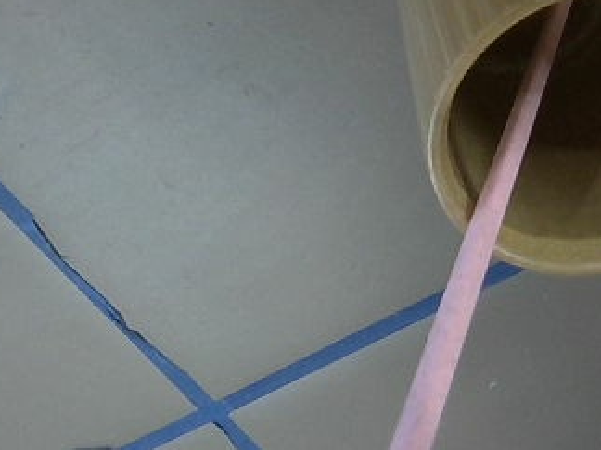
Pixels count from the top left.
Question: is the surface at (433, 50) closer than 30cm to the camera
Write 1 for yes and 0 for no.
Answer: 1

